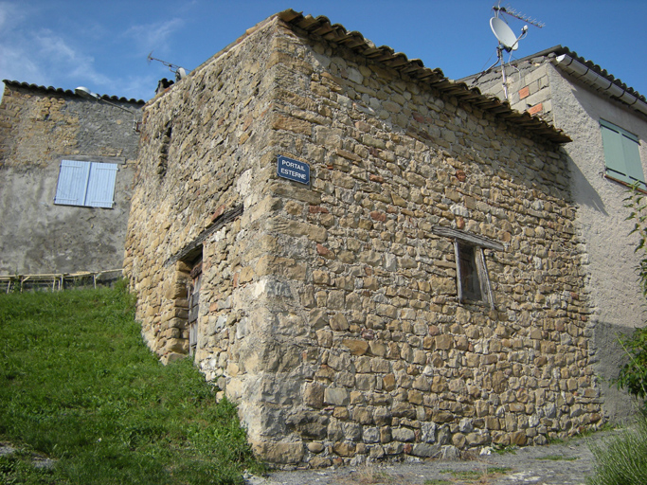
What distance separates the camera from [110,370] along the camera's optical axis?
629 centimetres

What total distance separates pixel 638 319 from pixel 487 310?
336 cm

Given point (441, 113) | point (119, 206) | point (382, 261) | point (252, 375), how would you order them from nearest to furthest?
point (252, 375) < point (382, 261) < point (441, 113) < point (119, 206)

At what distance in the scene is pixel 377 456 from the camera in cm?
517

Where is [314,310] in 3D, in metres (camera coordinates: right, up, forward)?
(-0.08, -0.65, 5.25)

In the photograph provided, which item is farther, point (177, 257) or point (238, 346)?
point (177, 257)

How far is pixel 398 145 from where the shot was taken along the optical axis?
650cm

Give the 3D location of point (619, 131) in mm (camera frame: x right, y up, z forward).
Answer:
(5273, 1986, 9797)

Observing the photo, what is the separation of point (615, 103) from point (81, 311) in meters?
9.79

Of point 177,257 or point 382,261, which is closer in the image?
point 382,261

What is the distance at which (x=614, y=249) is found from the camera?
8.55m

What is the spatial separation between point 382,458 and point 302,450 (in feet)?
2.87

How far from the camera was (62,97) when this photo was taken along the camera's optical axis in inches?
519

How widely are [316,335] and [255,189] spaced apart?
1.61m

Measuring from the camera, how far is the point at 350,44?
6.29m

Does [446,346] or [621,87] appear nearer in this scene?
[446,346]

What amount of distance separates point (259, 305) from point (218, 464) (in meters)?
1.43

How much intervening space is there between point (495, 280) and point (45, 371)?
5325 mm

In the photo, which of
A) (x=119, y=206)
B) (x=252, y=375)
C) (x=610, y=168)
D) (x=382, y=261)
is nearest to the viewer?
(x=252, y=375)

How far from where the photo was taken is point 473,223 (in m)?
6.91

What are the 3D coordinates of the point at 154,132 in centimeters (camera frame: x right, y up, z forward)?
(-282, 185, 920)

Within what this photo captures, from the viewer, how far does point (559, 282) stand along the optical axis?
300 inches

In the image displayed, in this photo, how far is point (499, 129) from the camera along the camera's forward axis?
7.77m
